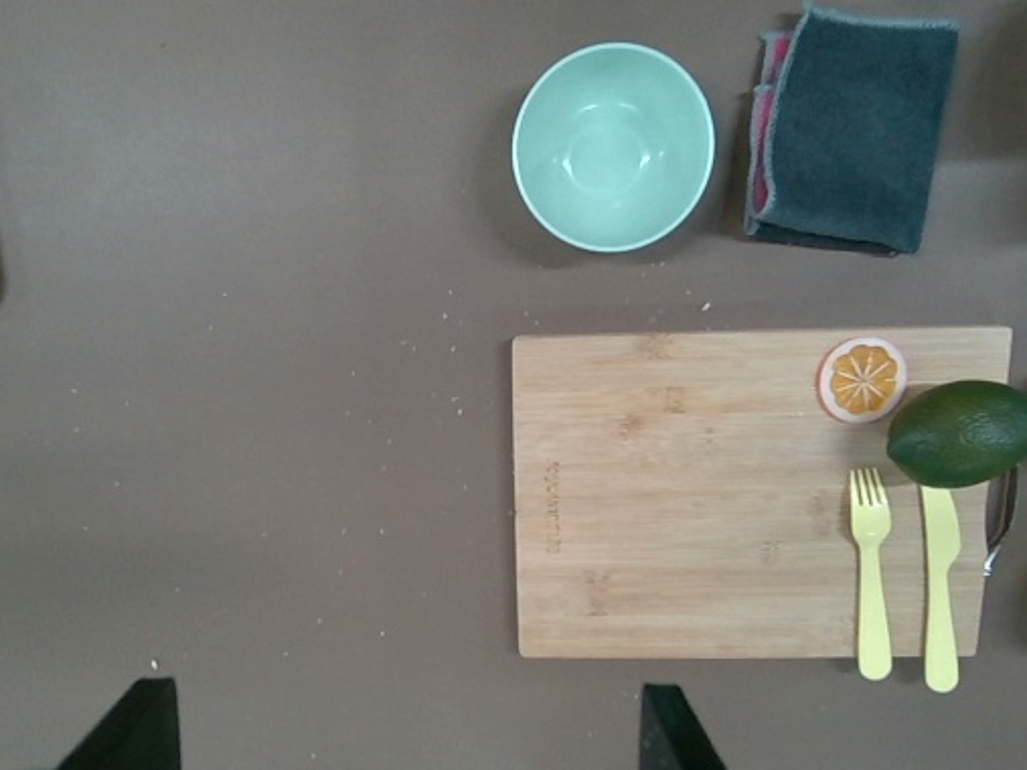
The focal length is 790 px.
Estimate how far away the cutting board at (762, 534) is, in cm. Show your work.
Real span ≈ 23.8 cm
Edges: (762, 331), (762, 657)
Span in pixels = 657 − 331 = 326 px
Depth = focal length × real span / span in pixels = 790 × 23.8 / 326 = 57.7 cm
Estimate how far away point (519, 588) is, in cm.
57.2
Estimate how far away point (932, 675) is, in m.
0.557
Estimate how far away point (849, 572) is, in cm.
55.1
